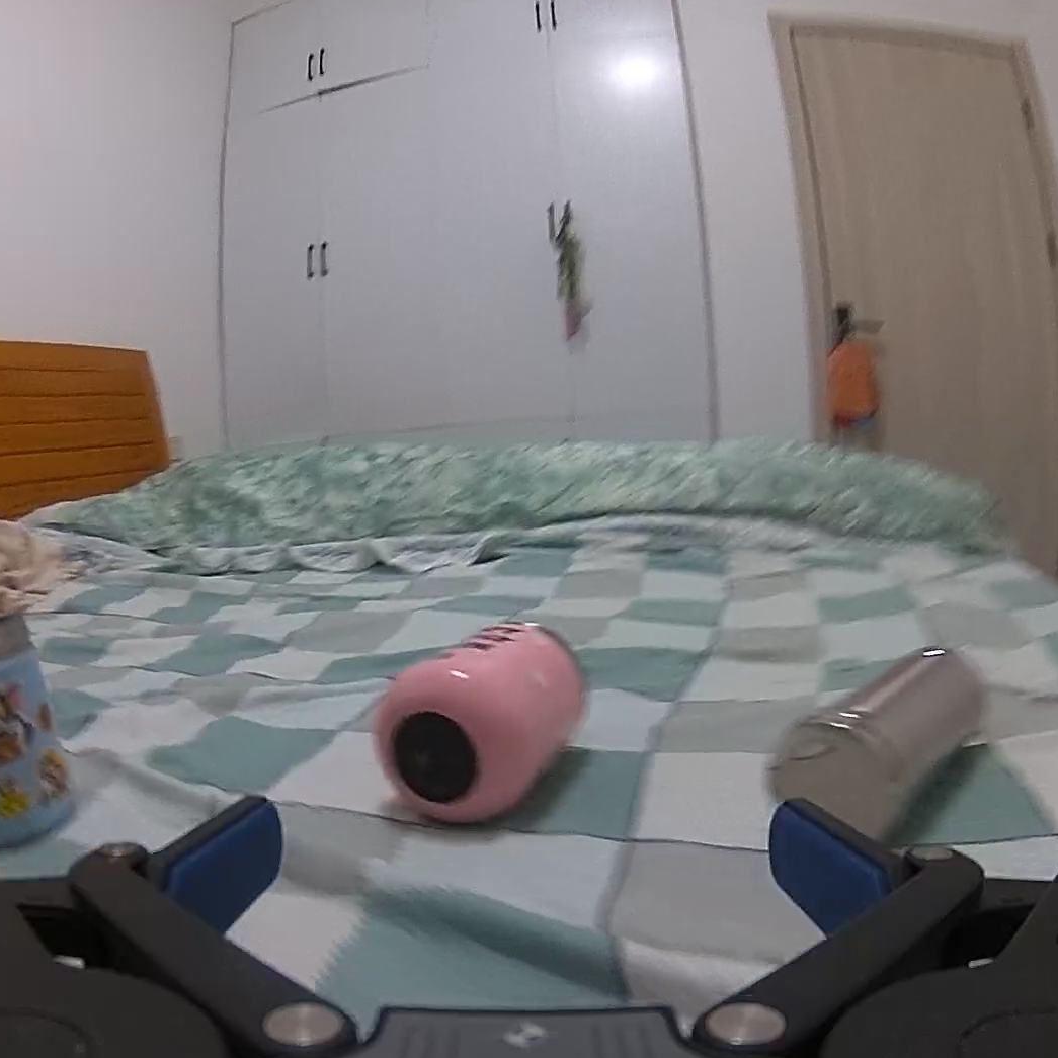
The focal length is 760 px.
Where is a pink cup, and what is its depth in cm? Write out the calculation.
Position in the image: (478, 739)
Endpoints: (447, 651), (522, 801)
Span in pixels = √((522 - 447)² + (801 - 651)²) = 168 px
Actual span ≈ 7.9 cm
Distance = focal length · actual span / span in pixels = 760 · 7.9 / 168 = 35.7 cm
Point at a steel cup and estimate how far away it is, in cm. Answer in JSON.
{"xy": [878, 739], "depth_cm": 28.9}
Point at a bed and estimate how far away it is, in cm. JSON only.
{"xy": [730, 605], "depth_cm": 77.7}
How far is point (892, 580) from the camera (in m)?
0.785
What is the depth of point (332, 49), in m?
2.155
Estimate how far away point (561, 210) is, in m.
2.137
